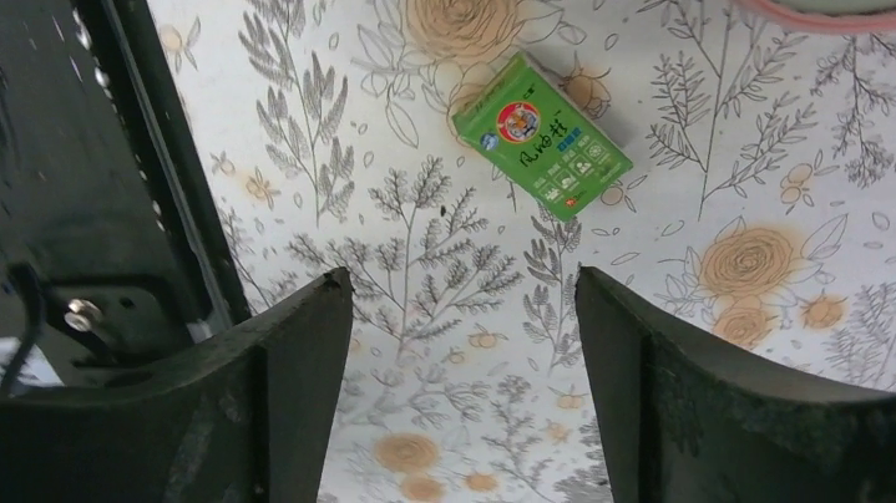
At what distance from the camera does the box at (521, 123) appear, in inches? Number only. 7
Must the jaws be moved left so they line up with the box? no
